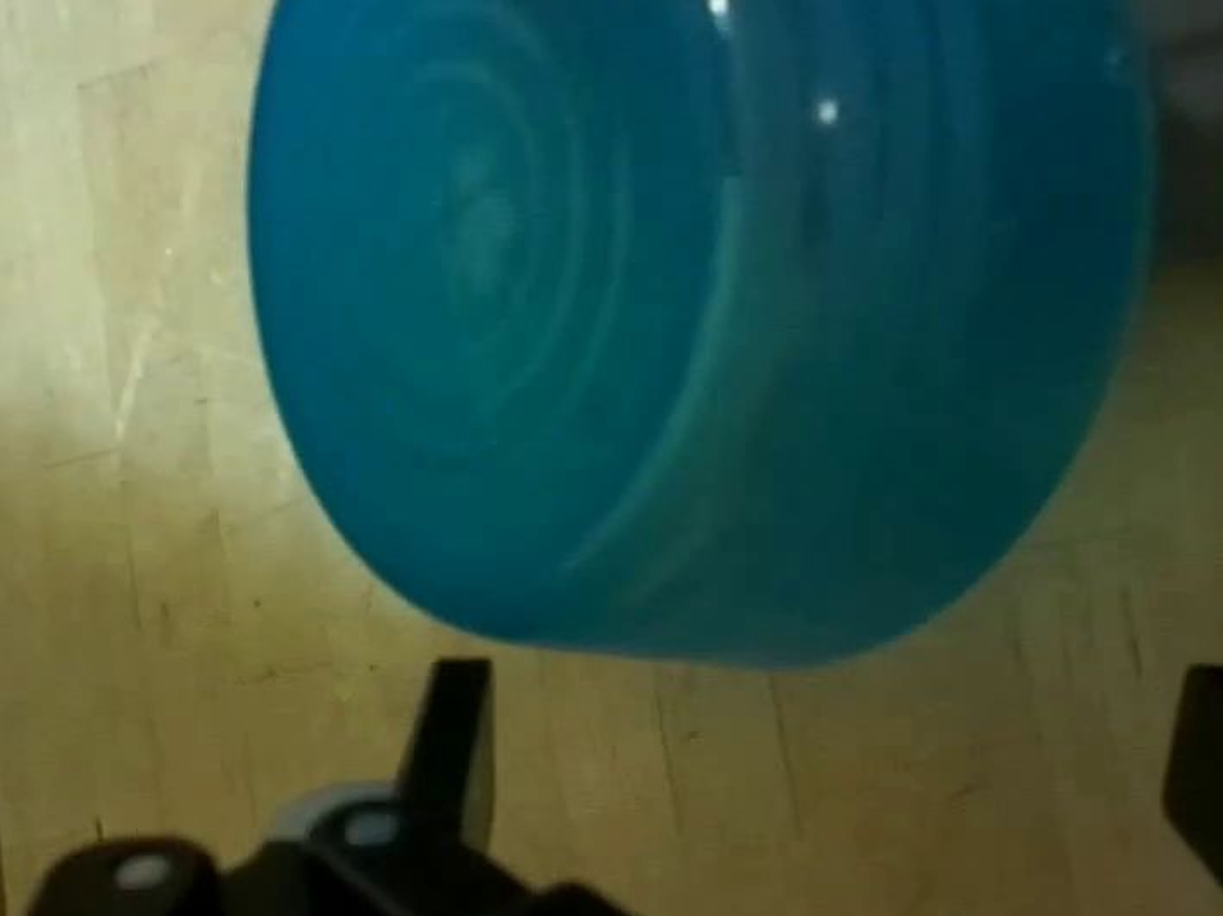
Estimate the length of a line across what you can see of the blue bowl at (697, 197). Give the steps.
Physical size ≈ 10.3 cm
Edges: (256, 305), (1132, 305)
Apparent size = 1132 - 256 = 876 px
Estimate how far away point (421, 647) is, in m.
0.266
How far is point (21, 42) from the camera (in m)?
0.309
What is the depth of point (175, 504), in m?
0.285
